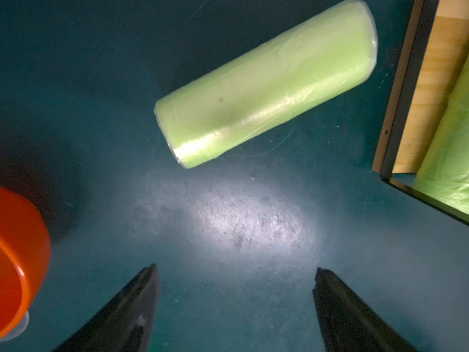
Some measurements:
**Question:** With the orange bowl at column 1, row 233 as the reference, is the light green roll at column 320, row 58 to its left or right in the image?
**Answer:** right

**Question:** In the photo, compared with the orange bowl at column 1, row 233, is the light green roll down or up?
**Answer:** up

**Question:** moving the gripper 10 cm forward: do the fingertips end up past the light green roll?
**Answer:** yes

